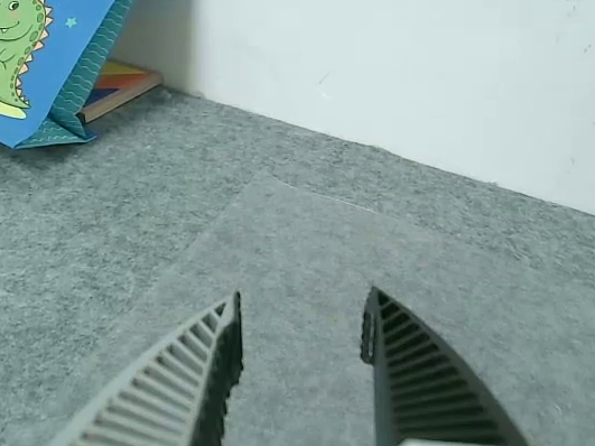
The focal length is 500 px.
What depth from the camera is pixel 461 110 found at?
0.436 metres

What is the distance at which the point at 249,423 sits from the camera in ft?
0.792

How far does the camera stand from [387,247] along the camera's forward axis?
1.195 ft

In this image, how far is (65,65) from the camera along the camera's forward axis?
369 millimetres

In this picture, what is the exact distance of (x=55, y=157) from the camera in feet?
1.280

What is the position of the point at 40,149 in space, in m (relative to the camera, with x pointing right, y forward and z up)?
(-0.202, 0.395, 0.058)

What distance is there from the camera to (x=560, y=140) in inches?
16.58

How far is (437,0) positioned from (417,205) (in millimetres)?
160

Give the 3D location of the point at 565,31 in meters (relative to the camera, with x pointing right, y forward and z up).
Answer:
(0.198, 0.382, 0.141)

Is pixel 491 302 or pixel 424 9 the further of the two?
pixel 424 9

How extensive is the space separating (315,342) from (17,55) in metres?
0.303

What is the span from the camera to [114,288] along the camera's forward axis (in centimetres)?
29.4

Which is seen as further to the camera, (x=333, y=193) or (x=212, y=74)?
(x=212, y=74)

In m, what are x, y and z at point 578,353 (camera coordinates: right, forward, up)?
(0.169, 0.311, -0.079)

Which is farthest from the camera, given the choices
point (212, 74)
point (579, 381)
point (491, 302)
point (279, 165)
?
point (212, 74)

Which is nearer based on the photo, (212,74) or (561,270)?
(561,270)

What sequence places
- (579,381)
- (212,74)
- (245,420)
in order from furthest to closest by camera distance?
1. (212,74)
2. (579,381)
3. (245,420)

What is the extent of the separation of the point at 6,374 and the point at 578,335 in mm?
327

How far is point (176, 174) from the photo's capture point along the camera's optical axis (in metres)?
0.397

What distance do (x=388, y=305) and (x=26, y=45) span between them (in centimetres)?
36.9

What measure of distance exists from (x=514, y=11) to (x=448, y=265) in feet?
0.650

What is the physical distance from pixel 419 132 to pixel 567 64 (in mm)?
122

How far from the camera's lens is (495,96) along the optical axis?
1.383 feet
